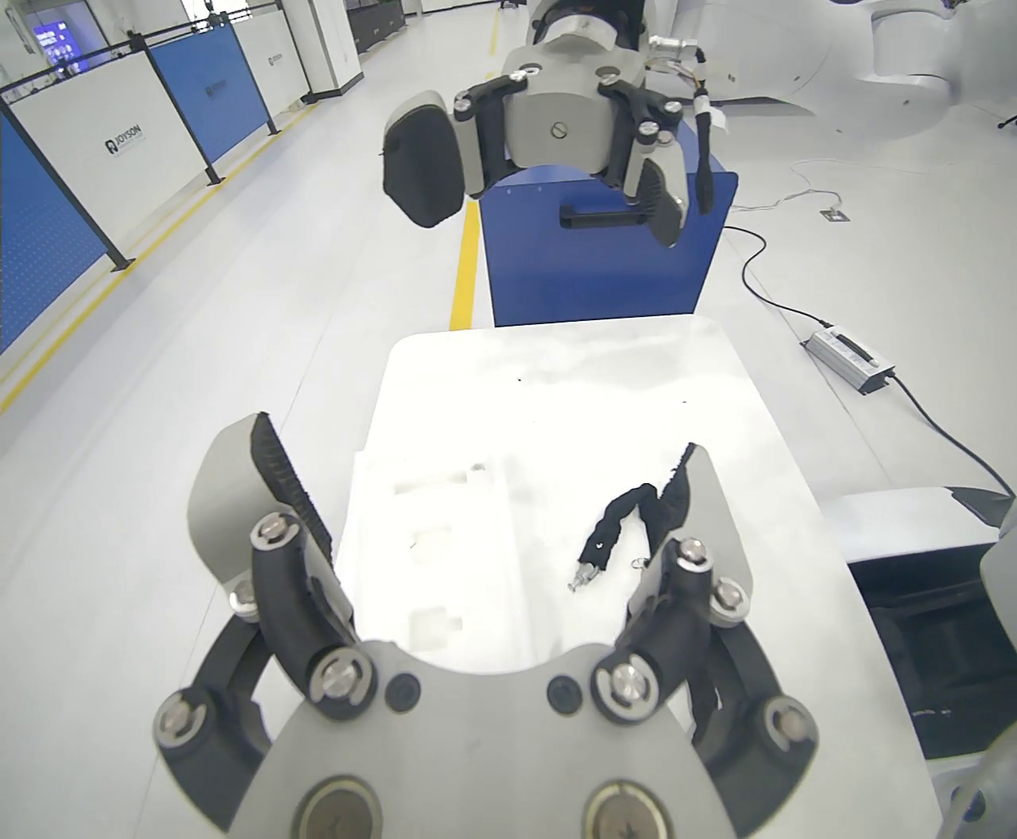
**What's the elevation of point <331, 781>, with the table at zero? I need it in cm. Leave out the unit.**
39.1

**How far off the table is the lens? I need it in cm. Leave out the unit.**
45.3

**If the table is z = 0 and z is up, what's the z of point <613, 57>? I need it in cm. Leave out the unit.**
41.9

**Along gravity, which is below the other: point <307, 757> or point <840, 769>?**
point <840, 769>

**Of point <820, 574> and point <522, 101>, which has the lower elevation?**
point <820, 574>

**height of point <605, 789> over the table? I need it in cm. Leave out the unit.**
38.8

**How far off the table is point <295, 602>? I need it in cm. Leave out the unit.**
38.2

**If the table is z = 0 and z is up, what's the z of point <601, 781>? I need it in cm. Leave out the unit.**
38.7

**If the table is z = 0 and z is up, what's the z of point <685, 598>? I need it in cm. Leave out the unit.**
37.0

